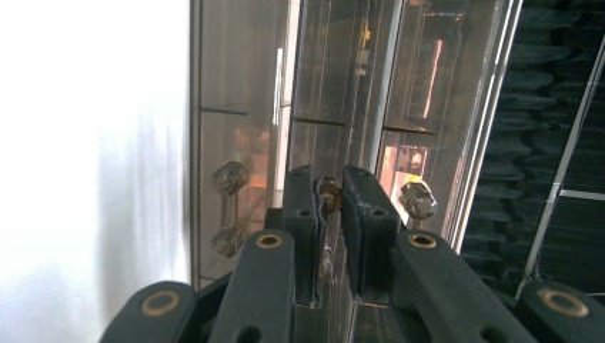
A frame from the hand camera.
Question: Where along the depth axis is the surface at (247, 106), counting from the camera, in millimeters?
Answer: About 113 mm.

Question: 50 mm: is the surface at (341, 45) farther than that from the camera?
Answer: Yes.

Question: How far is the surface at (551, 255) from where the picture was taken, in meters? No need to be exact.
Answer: About 1.77 m.

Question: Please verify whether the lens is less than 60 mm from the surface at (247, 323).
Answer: Yes.

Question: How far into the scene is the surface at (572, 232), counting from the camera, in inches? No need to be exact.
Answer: About 67 in.

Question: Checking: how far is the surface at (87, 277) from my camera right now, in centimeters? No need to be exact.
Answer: About 7 cm.

